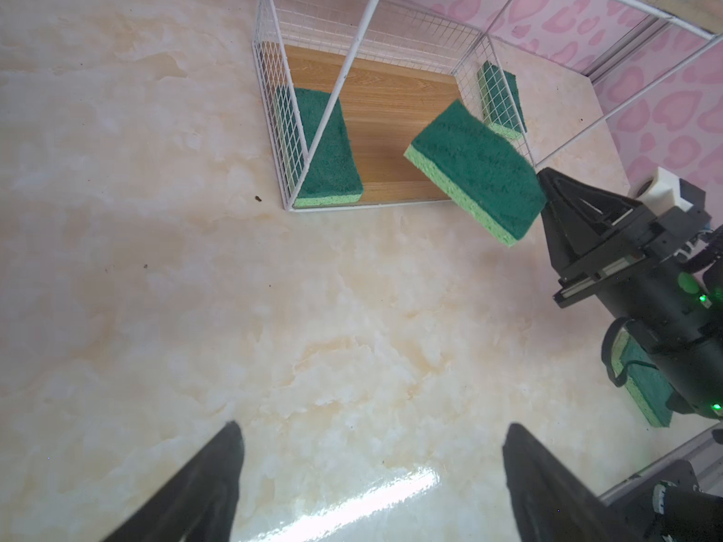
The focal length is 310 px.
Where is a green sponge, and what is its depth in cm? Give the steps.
Pixel: (465, 157)
Endpoints: (429, 124), (534, 219)
Apparent span = √((534 - 429)² + (219 - 124)²) = 142 px
True span ≈ 11.0 cm
Depth = focal length × true span / apparent span = 310 × 11.0 / 142 = 24.0 cm
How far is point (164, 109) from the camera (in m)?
0.292
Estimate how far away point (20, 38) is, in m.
0.258
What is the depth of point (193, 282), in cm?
26.3
